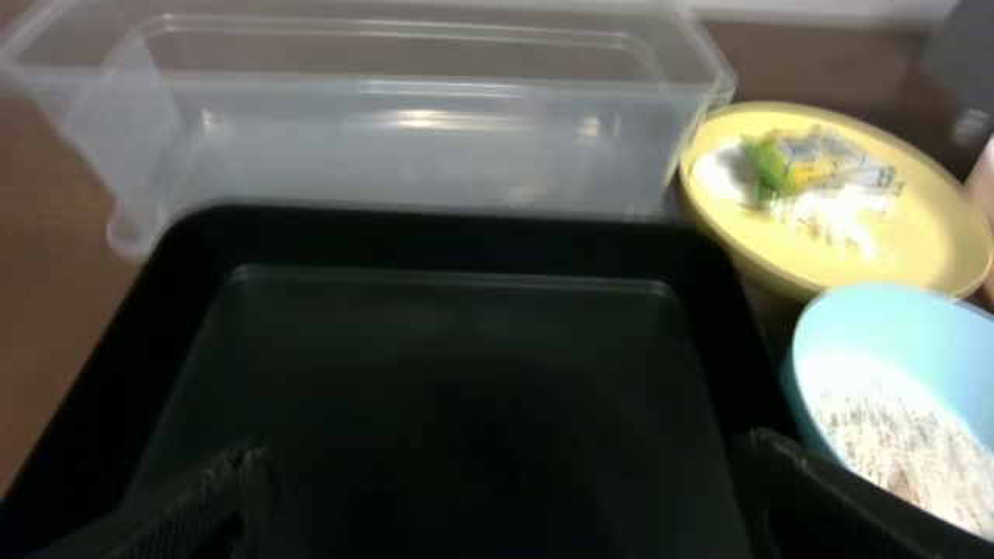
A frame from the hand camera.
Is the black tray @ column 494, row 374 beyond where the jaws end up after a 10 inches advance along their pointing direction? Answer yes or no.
No.

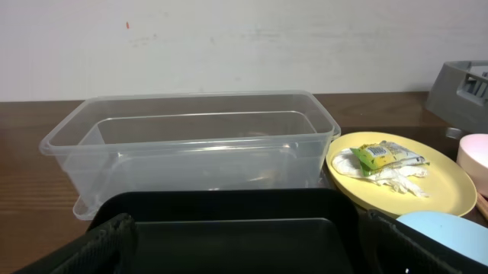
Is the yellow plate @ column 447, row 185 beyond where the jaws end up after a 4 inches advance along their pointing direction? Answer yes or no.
Yes.

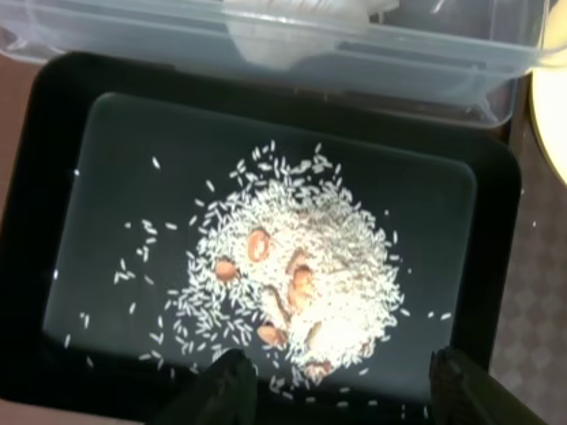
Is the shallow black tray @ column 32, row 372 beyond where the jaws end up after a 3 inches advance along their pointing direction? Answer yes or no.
Yes.

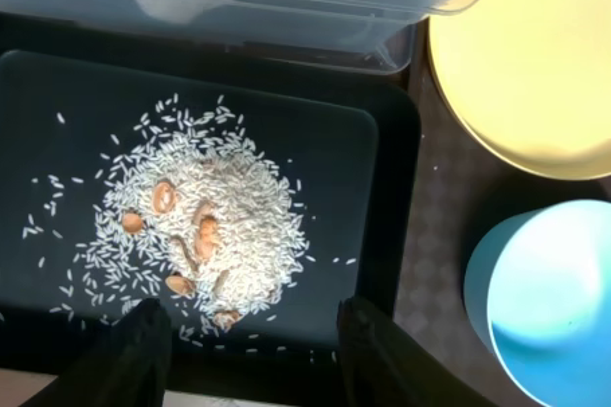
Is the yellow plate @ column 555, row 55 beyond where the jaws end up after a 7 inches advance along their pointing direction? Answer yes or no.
Yes.

